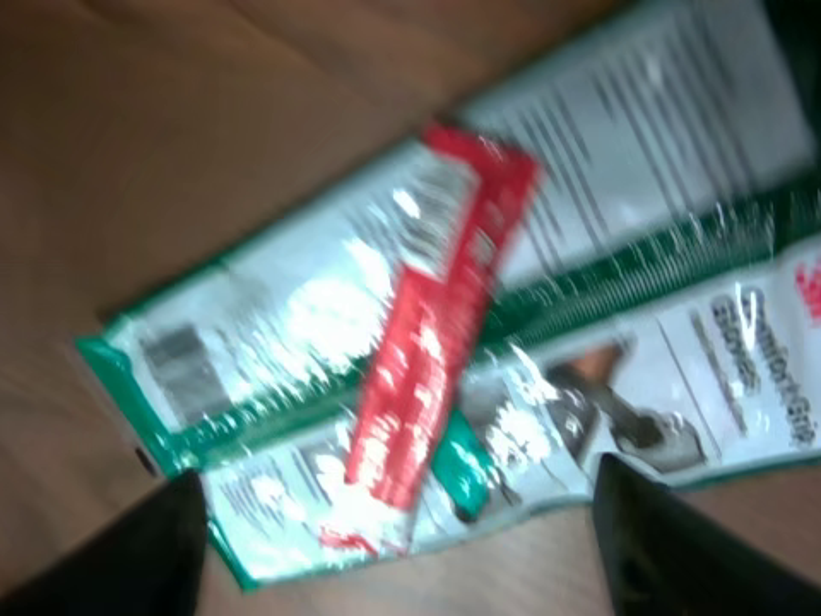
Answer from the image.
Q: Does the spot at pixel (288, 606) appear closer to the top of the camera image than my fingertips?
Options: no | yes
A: no
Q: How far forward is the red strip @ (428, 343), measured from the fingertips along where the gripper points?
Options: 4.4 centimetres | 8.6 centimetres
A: 8.6 centimetres
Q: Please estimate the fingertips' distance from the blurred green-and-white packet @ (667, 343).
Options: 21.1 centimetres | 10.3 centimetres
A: 10.3 centimetres
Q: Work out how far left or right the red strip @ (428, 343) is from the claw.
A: right: 1.2 centimetres
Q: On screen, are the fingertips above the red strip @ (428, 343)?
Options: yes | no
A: no
